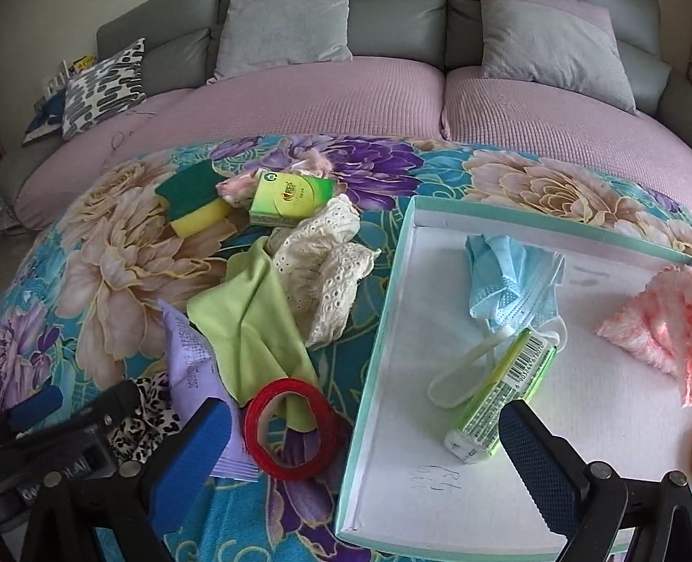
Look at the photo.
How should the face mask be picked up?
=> Gently, by its ear loops.
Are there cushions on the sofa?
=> Yes, there are cushions on the sofa.
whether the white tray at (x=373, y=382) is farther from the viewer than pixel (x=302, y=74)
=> no
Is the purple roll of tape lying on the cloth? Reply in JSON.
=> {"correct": false, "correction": "The roll of tape is red, not purple."}
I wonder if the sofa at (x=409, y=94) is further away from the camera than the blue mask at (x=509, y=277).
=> yes
